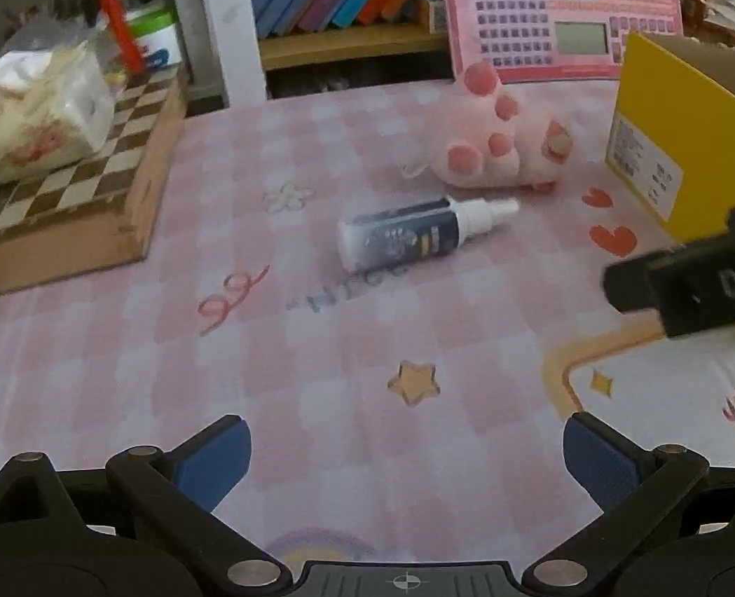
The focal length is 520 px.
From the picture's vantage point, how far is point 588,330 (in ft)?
0.902

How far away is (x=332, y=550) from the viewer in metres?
0.204

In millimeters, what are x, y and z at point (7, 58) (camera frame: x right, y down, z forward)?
(-307, -198, 329)

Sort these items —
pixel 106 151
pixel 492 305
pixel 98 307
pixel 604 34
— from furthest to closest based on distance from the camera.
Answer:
pixel 604 34 > pixel 106 151 > pixel 98 307 > pixel 492 305

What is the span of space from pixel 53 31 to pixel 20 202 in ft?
0.816

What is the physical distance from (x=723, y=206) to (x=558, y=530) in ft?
0.712

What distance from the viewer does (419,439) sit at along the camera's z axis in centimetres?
23.9

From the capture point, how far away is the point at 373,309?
29.9 centimetres

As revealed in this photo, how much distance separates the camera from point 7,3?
0.562 m

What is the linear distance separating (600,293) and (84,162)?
1.267ft

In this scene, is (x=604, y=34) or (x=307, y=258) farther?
(x=604, y=34)

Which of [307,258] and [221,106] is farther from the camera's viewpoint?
[221,106]

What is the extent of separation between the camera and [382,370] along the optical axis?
269 millimetres

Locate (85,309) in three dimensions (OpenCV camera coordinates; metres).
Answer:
(-0.191, 0.007, 0.318)

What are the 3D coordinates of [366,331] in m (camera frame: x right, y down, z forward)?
(-0.001, 0.018, 0.288)

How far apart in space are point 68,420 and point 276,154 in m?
0.272

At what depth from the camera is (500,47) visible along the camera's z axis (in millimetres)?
495

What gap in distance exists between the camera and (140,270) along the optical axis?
1.118ft

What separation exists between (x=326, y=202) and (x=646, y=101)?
0.246 m

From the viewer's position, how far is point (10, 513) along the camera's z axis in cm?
7.1

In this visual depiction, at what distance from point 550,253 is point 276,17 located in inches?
16.52

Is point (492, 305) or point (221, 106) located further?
point (221, 106)

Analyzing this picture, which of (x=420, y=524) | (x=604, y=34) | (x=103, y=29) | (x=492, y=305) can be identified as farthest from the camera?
(x=604, y=34)
